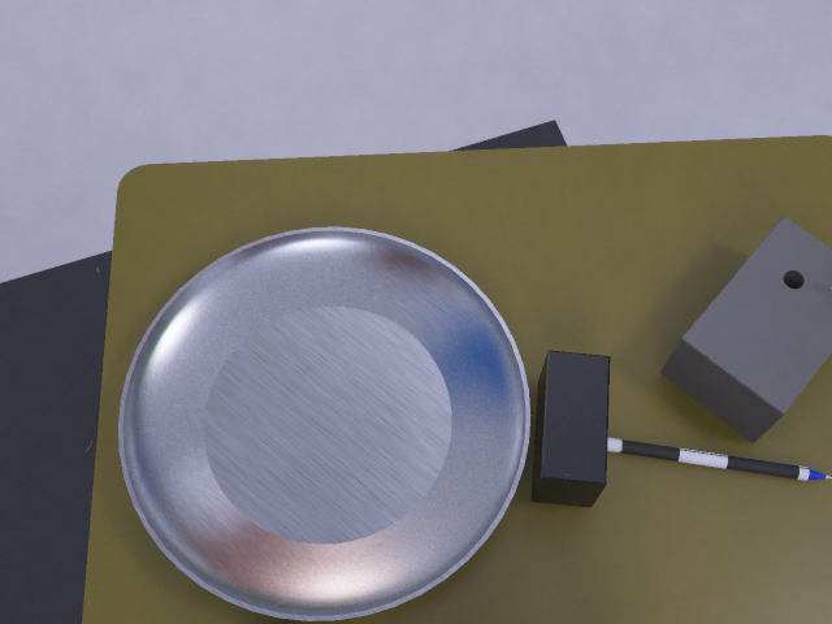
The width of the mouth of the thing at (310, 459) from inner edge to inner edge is 21 centimeters.
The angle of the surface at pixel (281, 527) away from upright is 90 deg.
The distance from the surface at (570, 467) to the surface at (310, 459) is 14 centimeters.
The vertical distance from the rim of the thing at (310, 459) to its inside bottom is 2 centimeters.
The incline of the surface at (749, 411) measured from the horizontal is 90 deg.
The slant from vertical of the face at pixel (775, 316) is 90 deg.
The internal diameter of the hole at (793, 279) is 1 centimeter.
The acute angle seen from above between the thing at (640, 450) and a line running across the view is 9 deg.
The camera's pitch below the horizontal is 66 deg.
